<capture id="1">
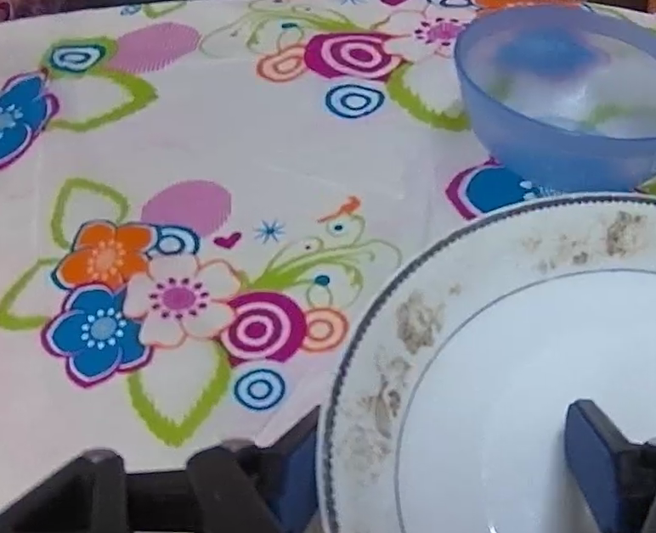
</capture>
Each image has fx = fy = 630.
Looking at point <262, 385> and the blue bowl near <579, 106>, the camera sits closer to point <262, 385>.
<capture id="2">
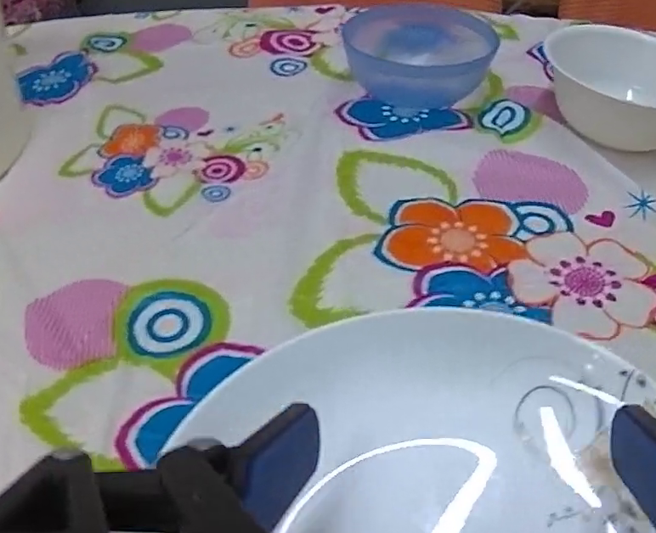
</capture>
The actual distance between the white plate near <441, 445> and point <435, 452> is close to 3 millimetres.
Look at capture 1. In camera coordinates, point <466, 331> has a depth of 170 millimetres.
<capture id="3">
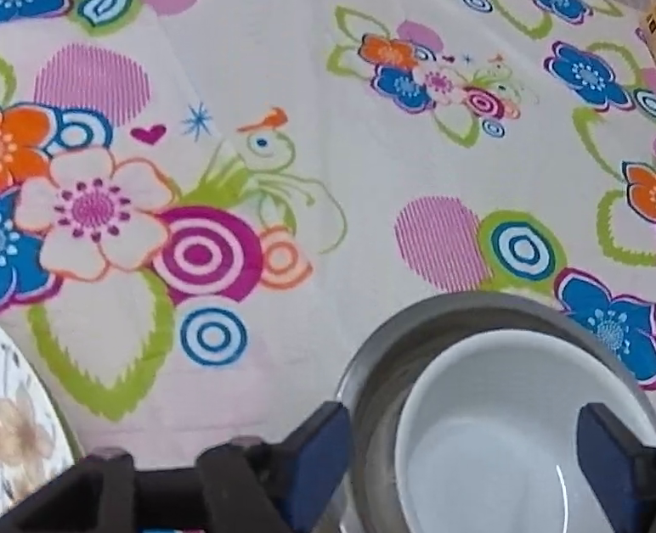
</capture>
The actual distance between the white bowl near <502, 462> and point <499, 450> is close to 6 millimetres.
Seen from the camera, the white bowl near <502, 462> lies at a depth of 252 millimetres.
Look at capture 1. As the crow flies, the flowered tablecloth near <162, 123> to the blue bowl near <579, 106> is 193 millimetres.
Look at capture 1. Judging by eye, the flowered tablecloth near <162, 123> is 283 millimetres from the camera.
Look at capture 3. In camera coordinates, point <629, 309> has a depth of 331 millimetres.
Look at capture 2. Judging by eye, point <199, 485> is 91 millimetres from the camera.
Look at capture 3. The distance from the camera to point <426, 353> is 226 millimetres.
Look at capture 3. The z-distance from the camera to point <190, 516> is 95 millimetres.
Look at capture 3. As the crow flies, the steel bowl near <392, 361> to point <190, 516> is 129 millimetres.
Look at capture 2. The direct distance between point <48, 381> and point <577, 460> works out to 214 millimetres.
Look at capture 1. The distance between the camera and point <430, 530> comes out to 139 millimetres.
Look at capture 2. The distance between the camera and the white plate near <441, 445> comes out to 201 millimetres.
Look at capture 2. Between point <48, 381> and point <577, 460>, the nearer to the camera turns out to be point <577, 460>.
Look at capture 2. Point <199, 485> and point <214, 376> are 167 millimetres apart.
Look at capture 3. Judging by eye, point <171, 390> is 238 millimetres from the camera.
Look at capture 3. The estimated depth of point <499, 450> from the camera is 252 millimetres.
